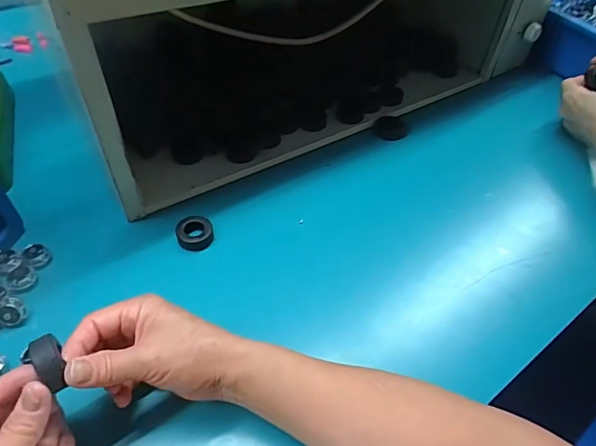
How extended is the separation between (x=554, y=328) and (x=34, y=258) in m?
0.520

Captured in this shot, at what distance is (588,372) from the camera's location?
0.770m

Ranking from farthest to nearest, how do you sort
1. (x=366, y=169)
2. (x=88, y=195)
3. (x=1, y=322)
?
(x=366, y=169) → (x=88, y=195) → (x=1, y=322)

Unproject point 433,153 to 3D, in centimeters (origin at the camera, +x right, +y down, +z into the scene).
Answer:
(19.3, -9.9, 64.0)

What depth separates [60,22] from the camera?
33.6 cm

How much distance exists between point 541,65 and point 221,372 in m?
0.854

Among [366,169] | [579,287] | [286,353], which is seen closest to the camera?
[286,353]

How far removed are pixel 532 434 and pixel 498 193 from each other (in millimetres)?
363

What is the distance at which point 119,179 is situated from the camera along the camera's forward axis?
458mm

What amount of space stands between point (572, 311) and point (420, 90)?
45.0cm

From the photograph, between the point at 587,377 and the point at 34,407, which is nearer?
the point at 34,407

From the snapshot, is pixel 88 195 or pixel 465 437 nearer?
pixel 465 437

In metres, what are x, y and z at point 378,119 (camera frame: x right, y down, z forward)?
(0.120, -0.155, 0.672)

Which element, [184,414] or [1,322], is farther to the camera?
[1,322]

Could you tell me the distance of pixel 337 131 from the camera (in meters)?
0.642

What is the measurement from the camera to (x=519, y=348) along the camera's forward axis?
427 millimetres

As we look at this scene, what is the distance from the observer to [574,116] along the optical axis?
2.199 ft

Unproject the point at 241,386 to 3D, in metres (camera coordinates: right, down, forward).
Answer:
(-0.040, 0.115, 0.318)

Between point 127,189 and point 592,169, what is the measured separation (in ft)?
1.991

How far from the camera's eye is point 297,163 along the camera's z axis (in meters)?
0.600

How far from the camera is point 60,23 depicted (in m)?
0.337

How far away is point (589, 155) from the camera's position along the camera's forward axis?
63.5 centimetres

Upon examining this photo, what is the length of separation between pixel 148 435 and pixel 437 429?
213mm
